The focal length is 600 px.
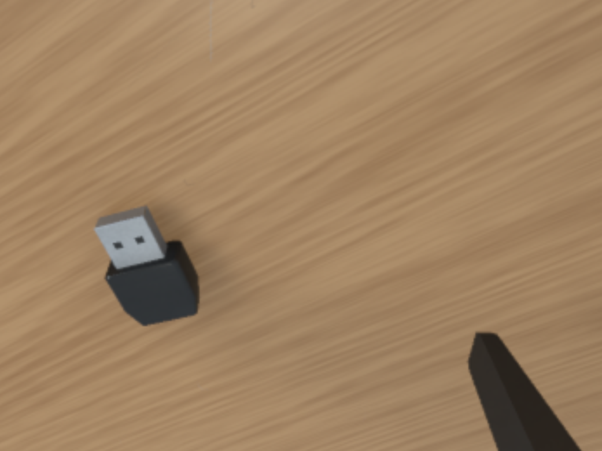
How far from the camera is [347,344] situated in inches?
6.32

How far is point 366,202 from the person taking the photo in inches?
5.30

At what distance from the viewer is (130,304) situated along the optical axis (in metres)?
0.139

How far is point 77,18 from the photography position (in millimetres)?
108

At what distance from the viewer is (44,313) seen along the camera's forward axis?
151mm

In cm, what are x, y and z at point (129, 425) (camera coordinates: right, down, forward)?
(-5.2, 6.0, 17.9)

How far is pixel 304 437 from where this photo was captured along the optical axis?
0.184 meters

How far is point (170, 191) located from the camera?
0.131 metres

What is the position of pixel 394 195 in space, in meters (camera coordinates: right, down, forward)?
(0.020, -0.007, 0.134)

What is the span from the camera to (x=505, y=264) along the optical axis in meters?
0.146
